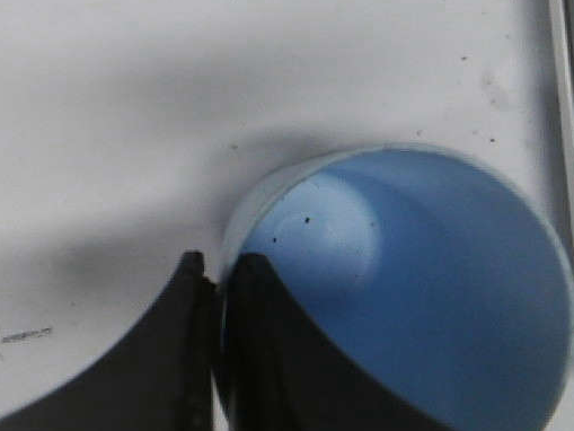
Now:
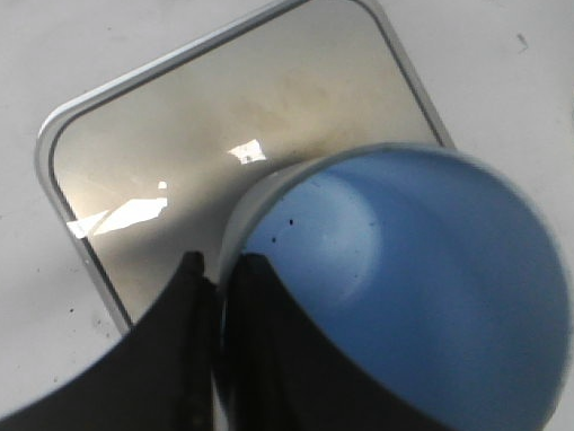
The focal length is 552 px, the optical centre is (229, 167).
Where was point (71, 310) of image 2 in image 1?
[462, 60]
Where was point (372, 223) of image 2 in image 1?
moved
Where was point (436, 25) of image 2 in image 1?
out of view
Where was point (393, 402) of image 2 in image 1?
on the gripper
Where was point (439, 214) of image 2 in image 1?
moved
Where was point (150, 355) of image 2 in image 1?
on the gripper
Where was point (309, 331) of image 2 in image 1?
on the gripper
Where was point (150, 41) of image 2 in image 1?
out of view
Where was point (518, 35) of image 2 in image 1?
out of view
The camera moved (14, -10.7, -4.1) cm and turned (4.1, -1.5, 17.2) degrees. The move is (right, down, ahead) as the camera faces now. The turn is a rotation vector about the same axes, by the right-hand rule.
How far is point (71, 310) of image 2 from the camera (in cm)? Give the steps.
Same point in image 1: (462, 60)
Lens distortion: small
With the camera's turn undone = (462, 60) rotated by (-4.1, 1.5, -17.2) degrees = (439, 33)
Parallax in x = 439 - 71 = 368 px
Pixels from centre = 439 - 229 = 210 px
Depth = (focal length * move right - pixels from centre * move ahead) / parallax = (552 * 14 - 210 * (-4.1)) / 368 = (7728 - (-861)) / 368 = 8589 / 368 = 23.3 cm
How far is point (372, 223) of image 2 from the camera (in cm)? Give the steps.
Same point in image 1: it moved, so can't triangulate
Depth ≈ 18.6 cm
